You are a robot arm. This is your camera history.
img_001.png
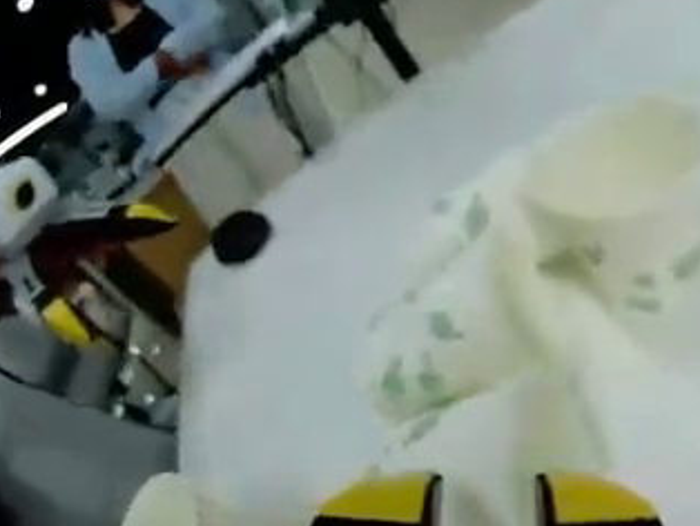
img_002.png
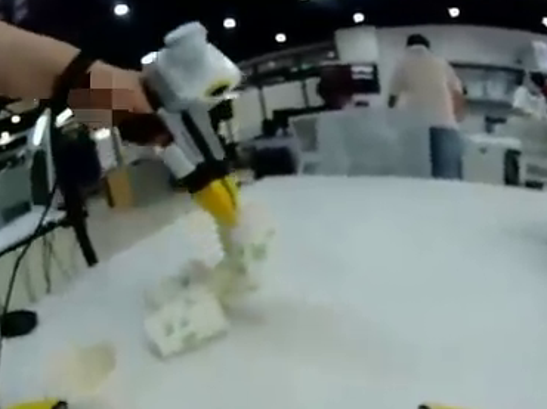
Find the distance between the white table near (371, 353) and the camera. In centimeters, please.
29.1 centimetres.
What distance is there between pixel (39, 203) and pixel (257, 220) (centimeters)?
67.7 centimetres.
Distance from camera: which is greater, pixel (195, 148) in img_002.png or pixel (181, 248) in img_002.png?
Pixel (181, 248) in img_002.png.
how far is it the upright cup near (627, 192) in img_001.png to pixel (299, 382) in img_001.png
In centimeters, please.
24.3 centimetres.
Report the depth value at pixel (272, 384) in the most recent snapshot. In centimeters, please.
26.7 centimetres.
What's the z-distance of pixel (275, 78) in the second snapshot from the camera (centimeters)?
547.1 centimetres.
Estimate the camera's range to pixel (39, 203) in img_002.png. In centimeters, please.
65.5 centimetres.
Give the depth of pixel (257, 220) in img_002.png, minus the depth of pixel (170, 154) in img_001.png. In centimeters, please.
-24.1 centimetres.
